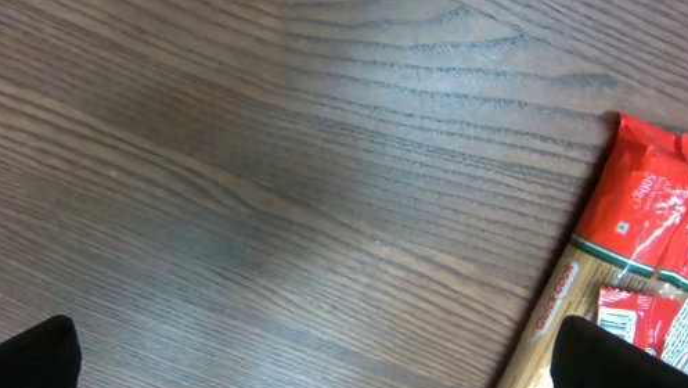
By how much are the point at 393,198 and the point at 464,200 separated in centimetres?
3.8

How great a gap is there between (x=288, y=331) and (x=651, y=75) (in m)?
0.234

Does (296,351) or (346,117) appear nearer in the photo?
(346,117)

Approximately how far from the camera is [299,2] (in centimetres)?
21.6

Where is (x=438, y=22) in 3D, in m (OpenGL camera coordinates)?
(0.046, 0.084, -0.223)

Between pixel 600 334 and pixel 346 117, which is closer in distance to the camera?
pixel 600 334

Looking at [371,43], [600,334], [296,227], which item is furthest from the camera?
[296,227]

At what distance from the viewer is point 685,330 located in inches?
9.11

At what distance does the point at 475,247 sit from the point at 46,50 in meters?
0.247

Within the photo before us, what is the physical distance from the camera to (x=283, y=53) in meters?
0.221

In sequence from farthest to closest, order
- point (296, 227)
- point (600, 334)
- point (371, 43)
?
point (296, 227)
point (371, 43)
point (600, 334)

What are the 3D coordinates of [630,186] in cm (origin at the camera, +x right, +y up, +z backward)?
(13.6, 0.4, -22.4)

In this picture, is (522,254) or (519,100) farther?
(522,254)

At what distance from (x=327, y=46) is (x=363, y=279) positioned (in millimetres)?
126

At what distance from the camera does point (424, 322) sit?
263mm

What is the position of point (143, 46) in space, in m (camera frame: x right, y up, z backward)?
(-0.100, 0.074, -0.215)

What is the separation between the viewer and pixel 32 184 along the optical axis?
0.746ft

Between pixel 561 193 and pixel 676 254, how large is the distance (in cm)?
5.6

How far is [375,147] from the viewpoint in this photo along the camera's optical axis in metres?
0.236

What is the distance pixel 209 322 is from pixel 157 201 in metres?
0.076

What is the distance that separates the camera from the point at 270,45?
0.720 feet

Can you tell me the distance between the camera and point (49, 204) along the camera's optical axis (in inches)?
9.07

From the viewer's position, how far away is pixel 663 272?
0.225 meters
